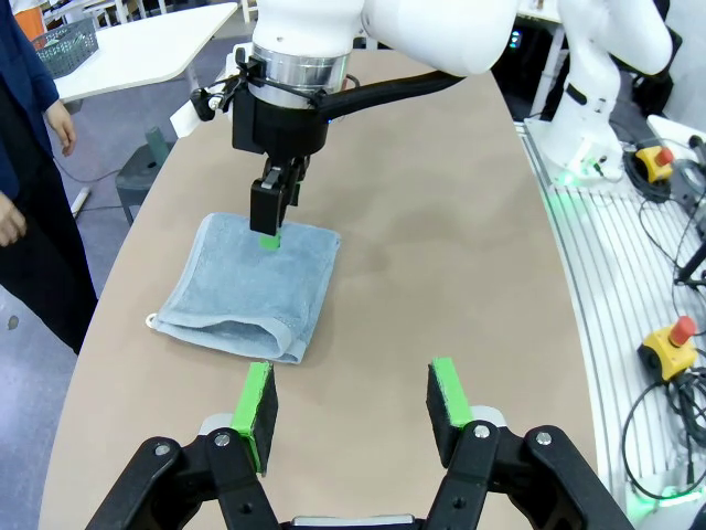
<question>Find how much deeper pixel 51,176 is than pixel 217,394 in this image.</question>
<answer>38.7cm</answer>
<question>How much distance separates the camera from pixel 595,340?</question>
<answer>55.8cm</answer>
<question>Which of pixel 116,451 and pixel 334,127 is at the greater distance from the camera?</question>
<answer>Pixel 334,127</answer>
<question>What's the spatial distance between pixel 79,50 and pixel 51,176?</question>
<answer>56.6cm</answer>
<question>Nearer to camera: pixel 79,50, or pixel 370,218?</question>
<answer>Pixel 370,218</answer>
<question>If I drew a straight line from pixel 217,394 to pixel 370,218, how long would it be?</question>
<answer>28.8cm</answer>
